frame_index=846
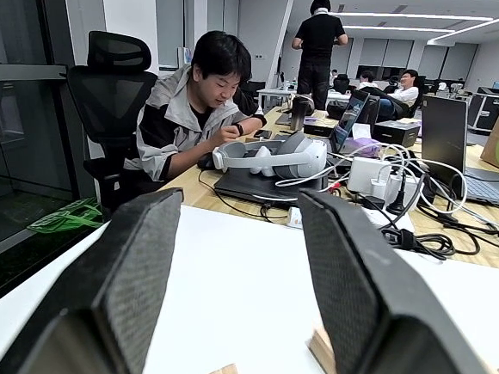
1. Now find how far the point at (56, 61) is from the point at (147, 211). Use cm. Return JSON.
{"answer_cm": 171.6}
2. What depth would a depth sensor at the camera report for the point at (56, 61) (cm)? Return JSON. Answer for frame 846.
{"answer_cm": 132.3}
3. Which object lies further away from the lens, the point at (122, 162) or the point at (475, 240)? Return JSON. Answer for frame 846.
{"answer": "point at (122, 162)"}
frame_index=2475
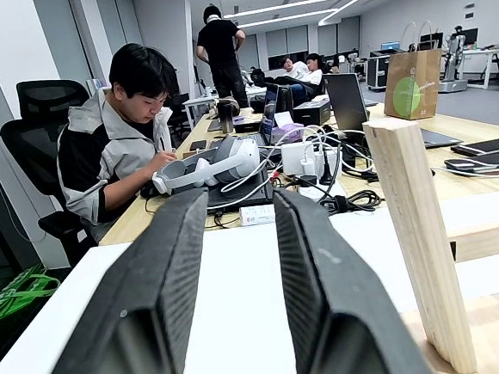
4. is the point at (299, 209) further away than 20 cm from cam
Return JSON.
{"answer": false}
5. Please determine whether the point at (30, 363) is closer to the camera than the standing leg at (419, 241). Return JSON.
{"answer": false}
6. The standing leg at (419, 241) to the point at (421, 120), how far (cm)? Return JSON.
{"answer_cm": 117.2}
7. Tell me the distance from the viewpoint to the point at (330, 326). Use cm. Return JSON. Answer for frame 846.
{"answer_cm": 7.4}
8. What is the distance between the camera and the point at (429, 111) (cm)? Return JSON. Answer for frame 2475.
{"answer_cm": 115.1}
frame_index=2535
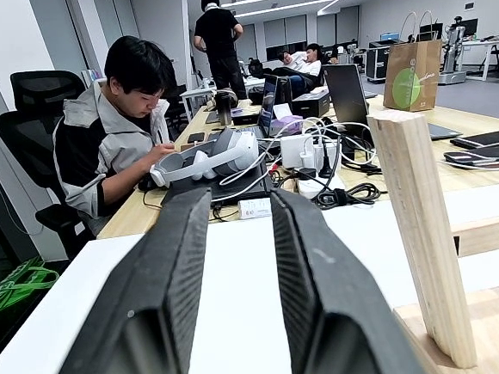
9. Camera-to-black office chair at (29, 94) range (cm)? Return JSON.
{"answer_cm": 102.8}
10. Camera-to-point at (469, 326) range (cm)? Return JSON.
{"answer_cm": 20.2}
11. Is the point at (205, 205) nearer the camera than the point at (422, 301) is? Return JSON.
{"answer": true}
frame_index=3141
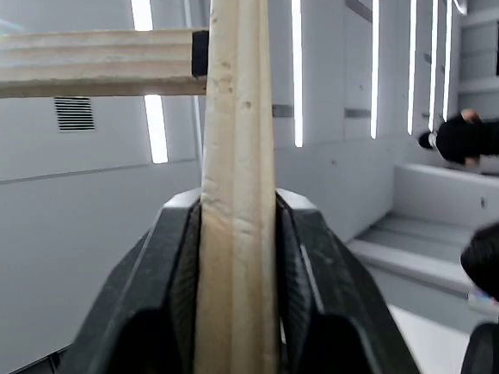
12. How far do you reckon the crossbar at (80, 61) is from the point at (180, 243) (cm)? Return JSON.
{"answer_cm": 12.0}
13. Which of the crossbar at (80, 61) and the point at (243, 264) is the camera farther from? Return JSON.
{"answer": "crossbar at (80, 61)"}
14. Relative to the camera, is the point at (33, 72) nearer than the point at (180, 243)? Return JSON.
{"answer": false}
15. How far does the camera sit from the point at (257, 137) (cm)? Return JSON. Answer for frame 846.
{"answer_cm": 114.8}
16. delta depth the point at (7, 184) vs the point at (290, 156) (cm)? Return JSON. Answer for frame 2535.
{"answer_cm": 63.4}
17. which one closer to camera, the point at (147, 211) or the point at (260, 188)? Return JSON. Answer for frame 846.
{"answer": "point at (147, 211)"}
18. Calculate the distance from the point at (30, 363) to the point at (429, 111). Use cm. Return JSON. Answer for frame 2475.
{"answer_cm": 144.0}
